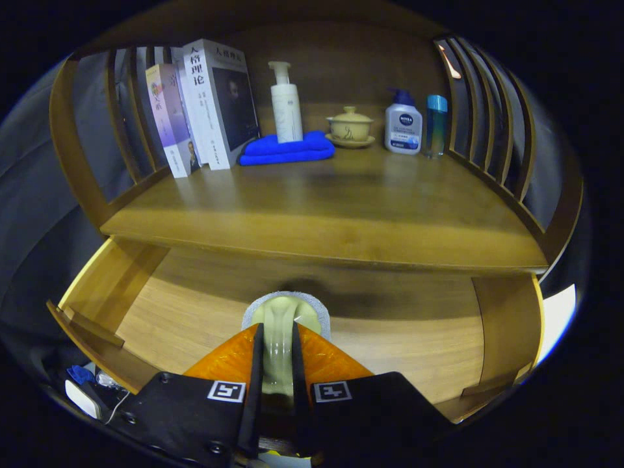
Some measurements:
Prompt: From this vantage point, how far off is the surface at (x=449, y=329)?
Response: 7.5 in.

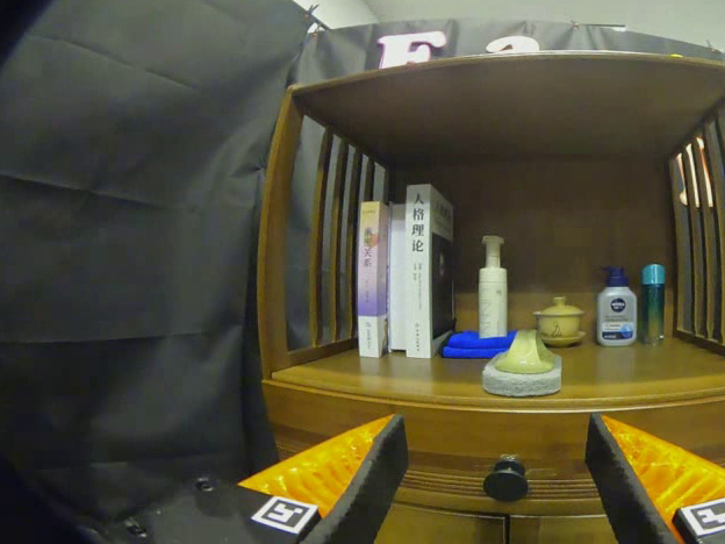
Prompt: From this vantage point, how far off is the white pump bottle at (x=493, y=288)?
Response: 21.3 in.

